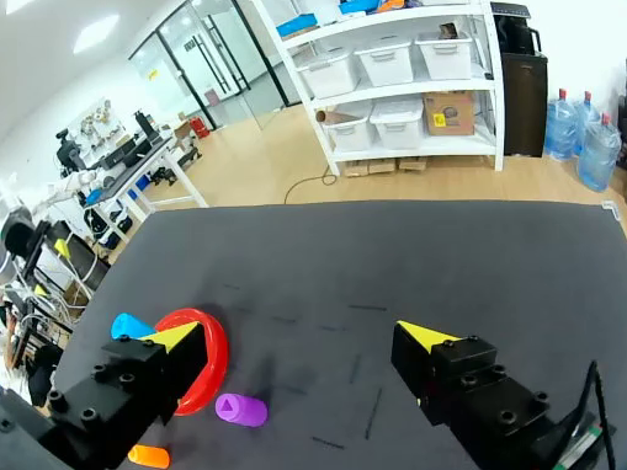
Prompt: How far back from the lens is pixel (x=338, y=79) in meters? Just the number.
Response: 1.18

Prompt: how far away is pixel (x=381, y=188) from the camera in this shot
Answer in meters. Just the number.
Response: 1.49

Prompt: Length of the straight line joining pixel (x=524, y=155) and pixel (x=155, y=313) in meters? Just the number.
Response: 1.95

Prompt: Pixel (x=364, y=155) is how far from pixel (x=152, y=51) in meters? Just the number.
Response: 4.43

